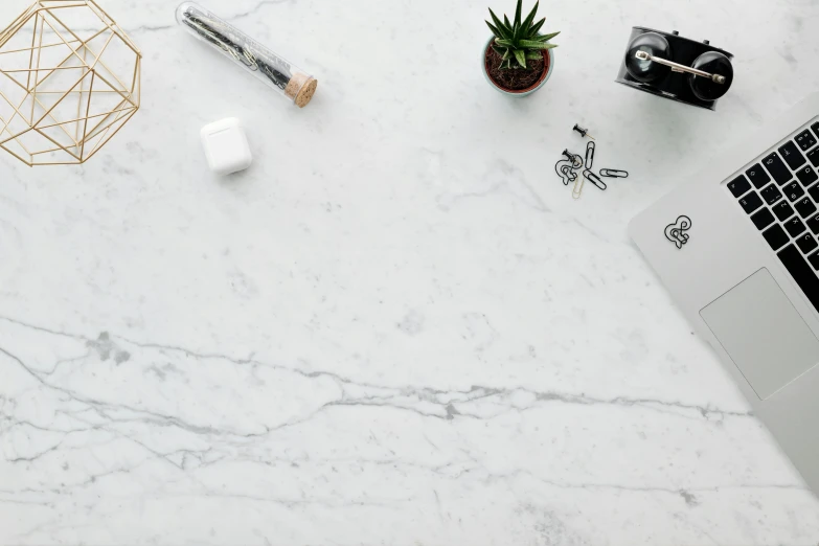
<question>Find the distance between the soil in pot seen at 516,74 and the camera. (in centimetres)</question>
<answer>83.6cm</answer>
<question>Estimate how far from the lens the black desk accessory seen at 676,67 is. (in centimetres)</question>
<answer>78.5cm</answer>
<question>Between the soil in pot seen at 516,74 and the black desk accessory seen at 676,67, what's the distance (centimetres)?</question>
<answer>14.3cm</answer>
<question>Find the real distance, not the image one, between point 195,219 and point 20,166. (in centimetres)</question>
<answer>18.3cm</answer>
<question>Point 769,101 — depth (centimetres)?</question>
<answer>85.5cm</answer>
